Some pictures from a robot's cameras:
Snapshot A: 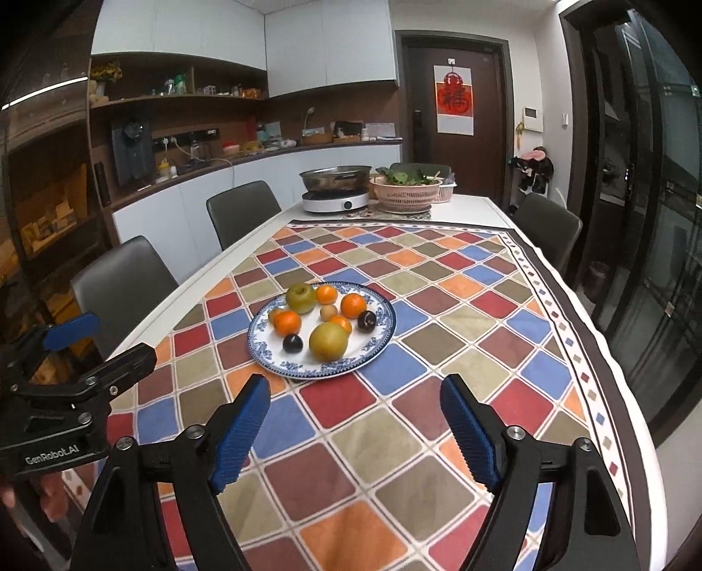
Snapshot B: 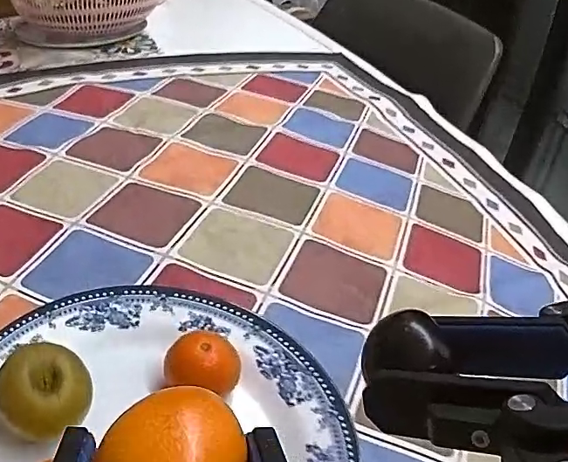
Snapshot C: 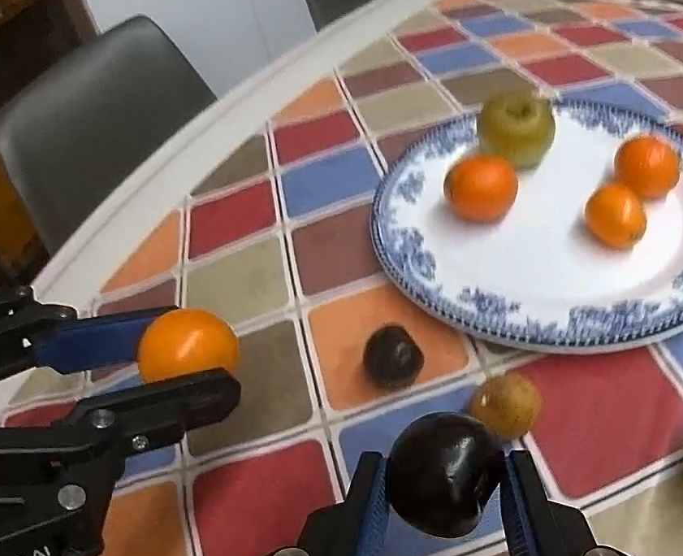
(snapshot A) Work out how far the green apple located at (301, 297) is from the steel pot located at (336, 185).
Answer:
I'd say 57.2 cm.
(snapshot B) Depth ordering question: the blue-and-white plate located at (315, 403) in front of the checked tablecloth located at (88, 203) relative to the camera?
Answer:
Yes.
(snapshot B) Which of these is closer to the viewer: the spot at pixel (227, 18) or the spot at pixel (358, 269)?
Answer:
The nearer one is the spot at pixel (358, 269).
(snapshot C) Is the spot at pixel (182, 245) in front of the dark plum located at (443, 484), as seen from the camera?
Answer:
No.
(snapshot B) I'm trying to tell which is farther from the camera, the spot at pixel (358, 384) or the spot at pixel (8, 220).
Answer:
Probably the spot at pixel (8, 220).
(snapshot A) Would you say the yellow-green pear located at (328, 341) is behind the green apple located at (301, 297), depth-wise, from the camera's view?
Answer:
No.
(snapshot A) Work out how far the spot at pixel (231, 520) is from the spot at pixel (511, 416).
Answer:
Just about 30.3 cm.
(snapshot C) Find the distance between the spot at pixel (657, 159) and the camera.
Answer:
Close to 23.2 cm.
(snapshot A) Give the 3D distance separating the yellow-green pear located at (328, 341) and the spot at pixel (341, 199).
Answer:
My estimate is 64.8 cm.
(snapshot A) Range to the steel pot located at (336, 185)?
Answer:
Approximately 82.8 cm.
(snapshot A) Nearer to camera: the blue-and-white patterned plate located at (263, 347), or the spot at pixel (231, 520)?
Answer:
I'd say the spot at pixel (231, 520).
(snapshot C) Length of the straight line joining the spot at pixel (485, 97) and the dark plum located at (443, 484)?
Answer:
The distance is about 34.8 cm.
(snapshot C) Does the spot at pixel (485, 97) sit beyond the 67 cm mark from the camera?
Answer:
No.
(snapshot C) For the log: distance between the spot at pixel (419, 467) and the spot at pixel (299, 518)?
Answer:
Straight line: 10.7 cm.
